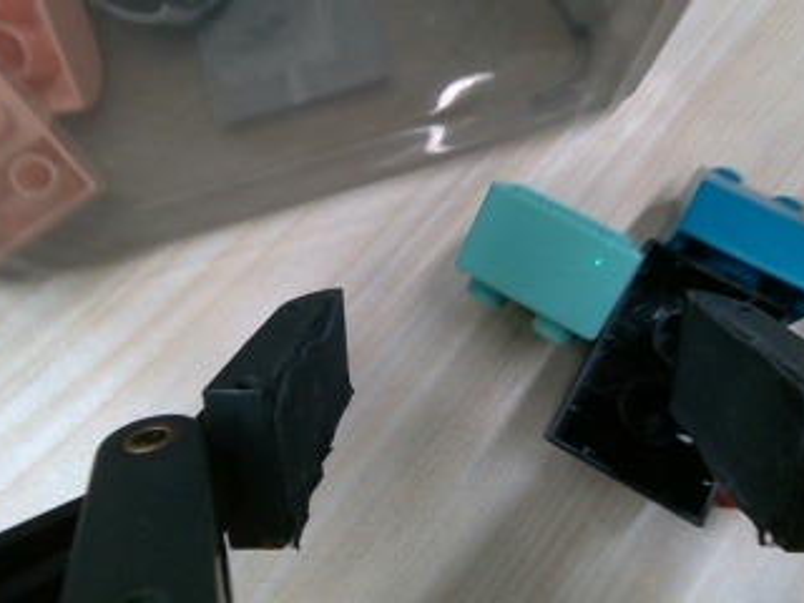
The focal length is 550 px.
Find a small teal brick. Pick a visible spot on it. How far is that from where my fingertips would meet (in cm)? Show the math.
Where the fingertips would meet: at (510, 337), depth ≈ 11.4 cm
Small teal brick: at (543, 257), depth ≈ 10.7 cm
Forward = object depth - fingertip depth = 10.7 - 11.4 = -0.7 cm
Right of the fingertips ≈ 0.6 cm
Down from the fingertips ≈ -1.6 cm
Total distance = √(forward² + right² + down²) = √((-0.7)² + 0.6² + (-1.6)²) = 1.8 cm
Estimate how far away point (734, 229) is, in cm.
10.8
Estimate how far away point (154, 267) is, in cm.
13.9
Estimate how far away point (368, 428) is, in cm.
12.6
